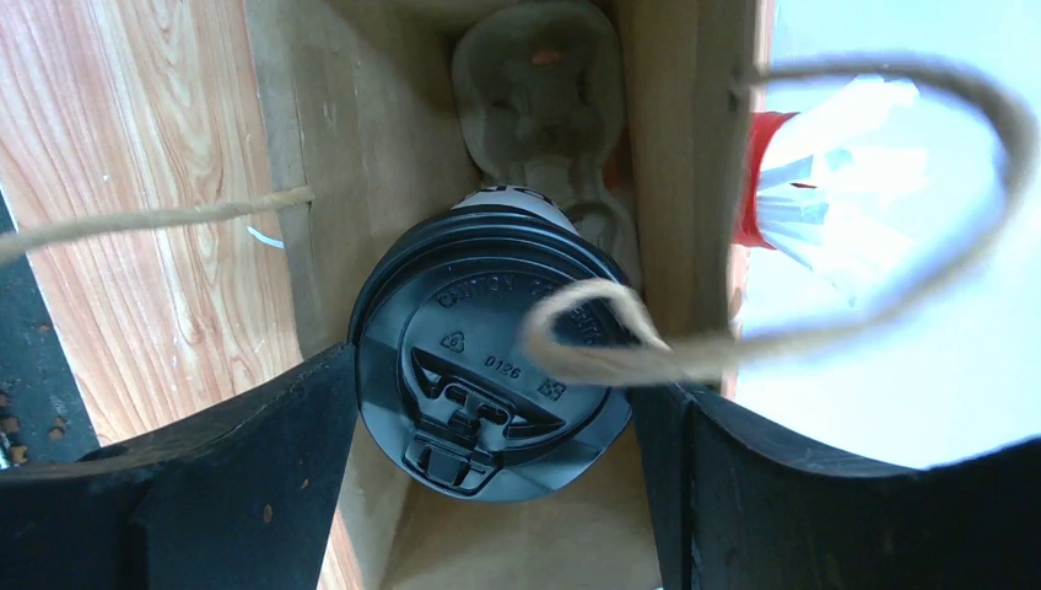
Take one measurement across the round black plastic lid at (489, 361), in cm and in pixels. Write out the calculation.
Real size ≈ 8.4 cm
Edge pixels: (481, 206), (497, 501)
Apparent size = √((497 - 481)² + (501 - 206)²) = 295 px
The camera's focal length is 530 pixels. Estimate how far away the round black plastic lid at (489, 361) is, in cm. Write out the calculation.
Distance = focal length × real size / apparent size = 530 × 8.4 / 295 = 15.1 cm
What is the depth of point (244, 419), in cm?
9.1
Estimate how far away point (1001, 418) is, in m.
0.55
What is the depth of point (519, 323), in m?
0.14
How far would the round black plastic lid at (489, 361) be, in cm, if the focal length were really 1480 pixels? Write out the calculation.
Distance = focal length × real size / apparent size = 1480 × 8.4 / 295 = 42.1 cm
